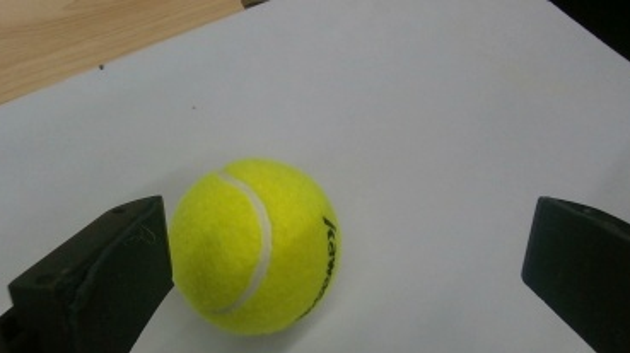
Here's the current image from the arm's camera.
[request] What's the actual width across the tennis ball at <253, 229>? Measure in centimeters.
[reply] I'd say 6.1 cm.
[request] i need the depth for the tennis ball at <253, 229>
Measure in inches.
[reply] Close to 4.6 in.
